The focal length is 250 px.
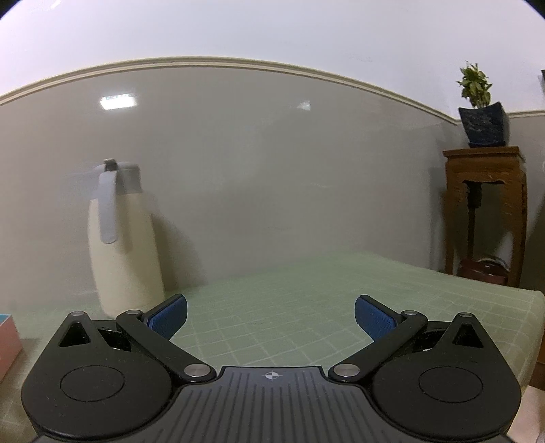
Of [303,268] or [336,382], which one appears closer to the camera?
[336,382]

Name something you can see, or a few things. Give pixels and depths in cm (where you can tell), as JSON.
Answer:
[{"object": "cream thermos jug", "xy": [124, 245], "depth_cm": 35.2}, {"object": "wooden stand", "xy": [485, 204], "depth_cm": 88.5}, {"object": "green gridded bench", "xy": [290, 307], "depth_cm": 41.2}, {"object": "potted plant", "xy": [480, 109]}]

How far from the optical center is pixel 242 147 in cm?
57.1

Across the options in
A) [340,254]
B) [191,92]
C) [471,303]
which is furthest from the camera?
[340,254]

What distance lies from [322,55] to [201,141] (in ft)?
1.61

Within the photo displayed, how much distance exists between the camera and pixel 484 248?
92.5 centimetres

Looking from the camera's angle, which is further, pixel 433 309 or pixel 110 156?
pixel 110 156

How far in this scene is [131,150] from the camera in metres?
0.48

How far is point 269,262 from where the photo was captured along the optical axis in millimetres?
621

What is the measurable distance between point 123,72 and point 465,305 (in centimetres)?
84.5

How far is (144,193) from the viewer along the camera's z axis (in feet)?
1.63

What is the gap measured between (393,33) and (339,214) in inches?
36.21

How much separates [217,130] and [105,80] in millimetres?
321

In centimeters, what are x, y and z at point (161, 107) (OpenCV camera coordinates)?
(-25.0, -29.2, 49.0)

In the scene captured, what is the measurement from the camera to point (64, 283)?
433 mm

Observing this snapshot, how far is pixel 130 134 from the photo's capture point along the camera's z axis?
1.543 feet

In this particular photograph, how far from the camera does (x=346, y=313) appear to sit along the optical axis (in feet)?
1.20

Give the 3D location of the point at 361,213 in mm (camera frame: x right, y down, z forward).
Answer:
(267, -66, 721)
